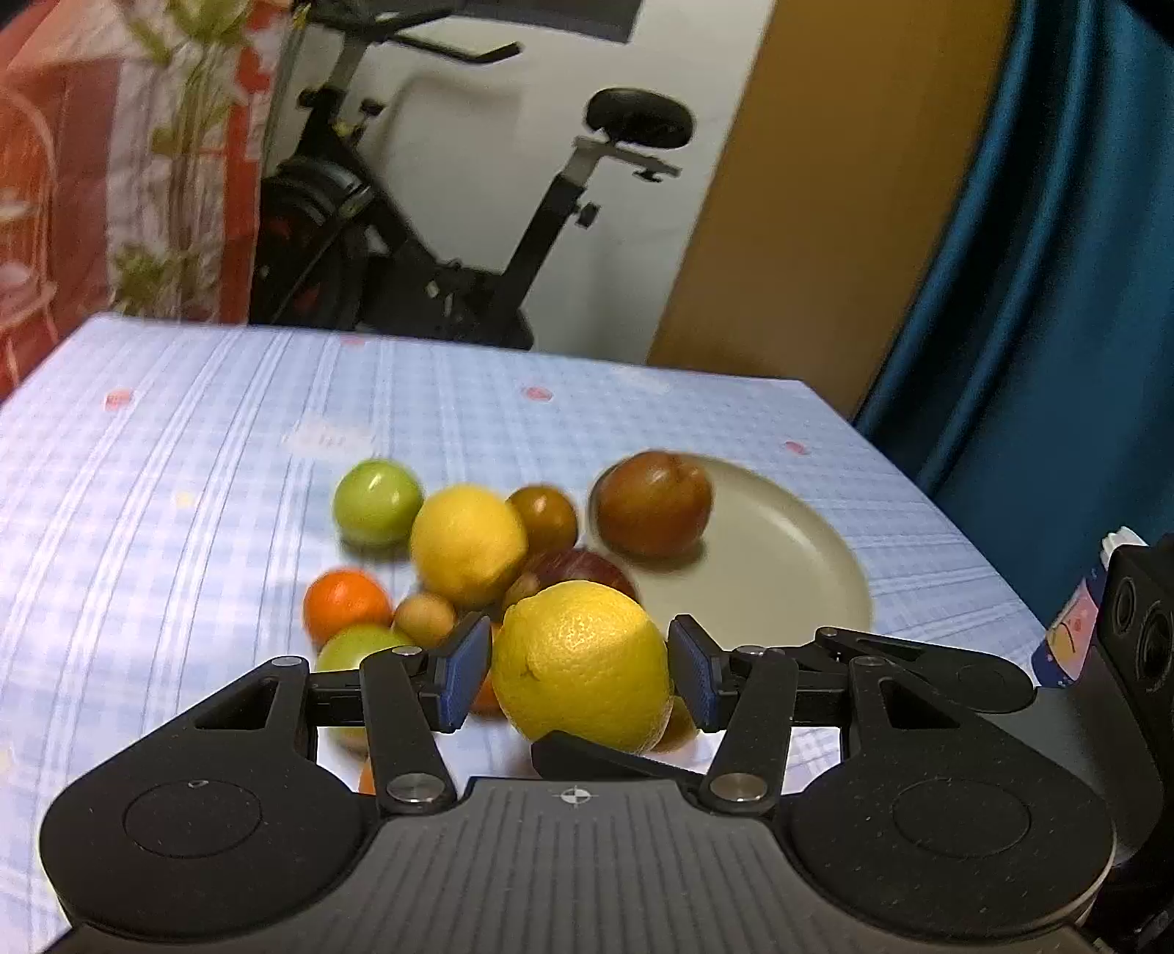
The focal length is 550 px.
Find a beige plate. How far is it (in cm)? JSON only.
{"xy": [772, 574], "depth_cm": 34.2}
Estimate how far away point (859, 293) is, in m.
0.62
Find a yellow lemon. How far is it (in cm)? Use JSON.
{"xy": [467, 544], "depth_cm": 23.7}
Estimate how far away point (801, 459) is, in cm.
50.7
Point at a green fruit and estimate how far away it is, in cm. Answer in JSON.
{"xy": [376, 498], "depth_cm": 25.7}
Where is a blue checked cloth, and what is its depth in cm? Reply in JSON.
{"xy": [173, 465], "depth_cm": 27.5}
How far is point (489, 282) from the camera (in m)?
1.04
